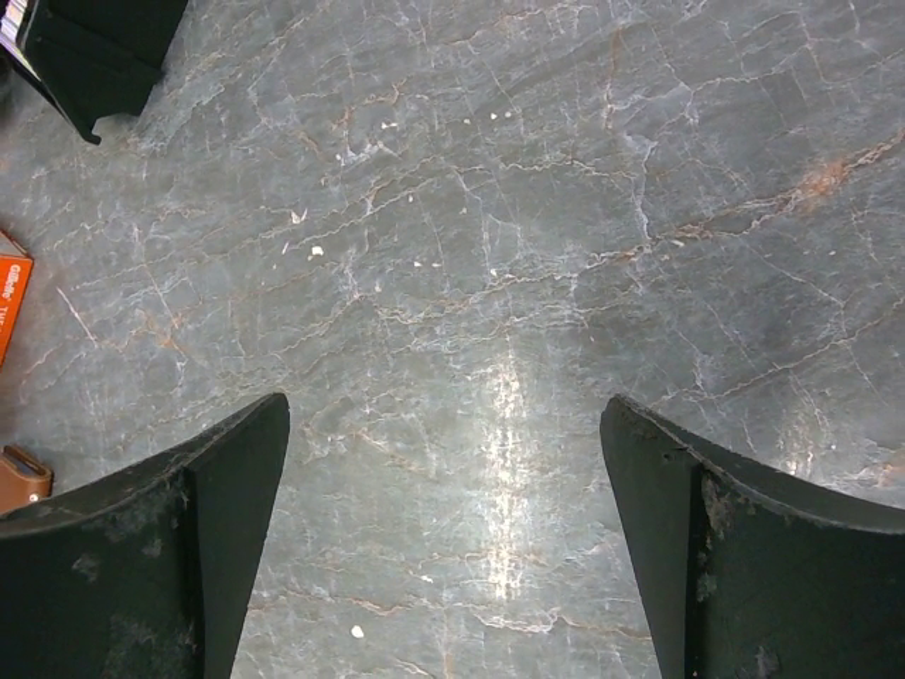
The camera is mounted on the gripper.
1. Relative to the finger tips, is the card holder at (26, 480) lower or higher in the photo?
lower
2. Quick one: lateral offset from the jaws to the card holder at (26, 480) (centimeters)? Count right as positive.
-30.9
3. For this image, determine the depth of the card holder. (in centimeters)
40.4
